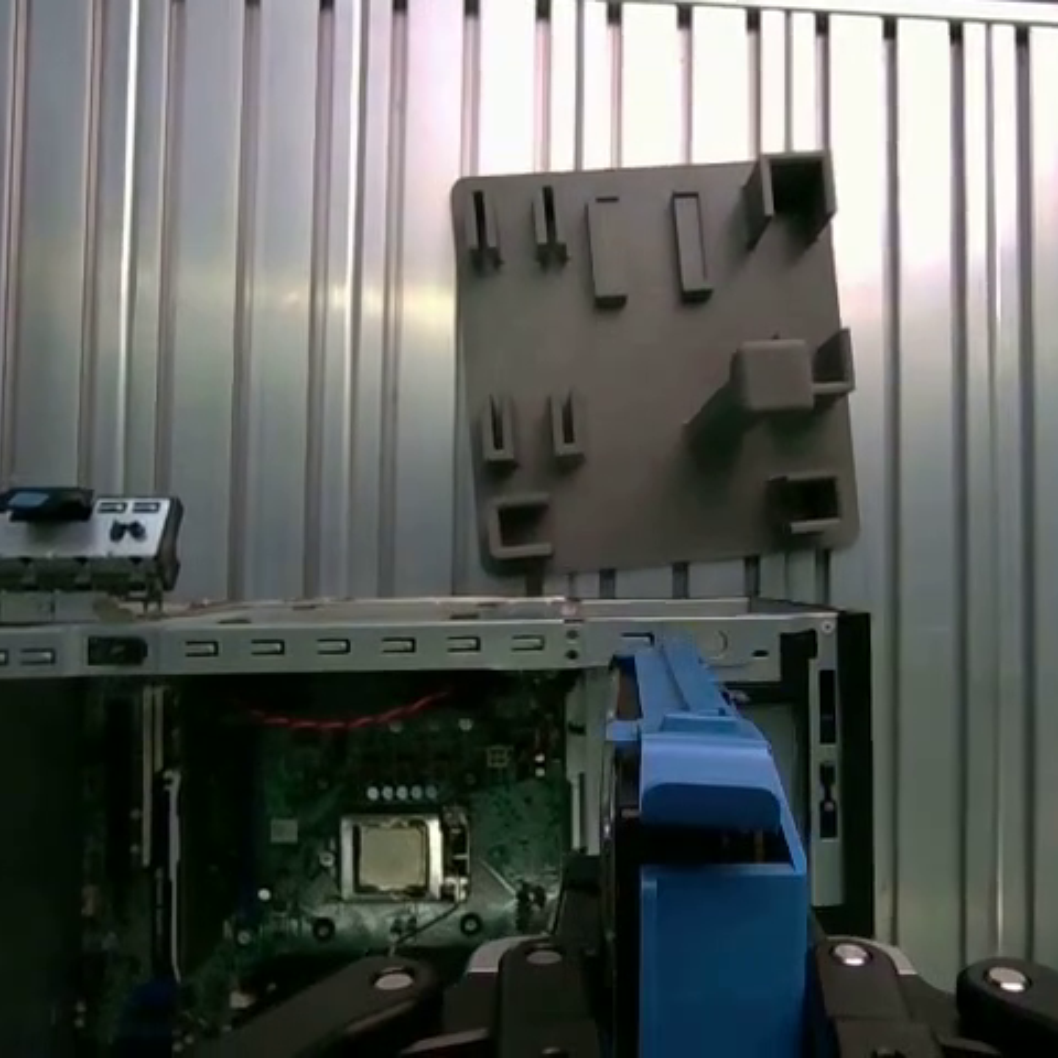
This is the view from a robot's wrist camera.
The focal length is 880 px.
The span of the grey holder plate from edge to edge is 0.202 m.
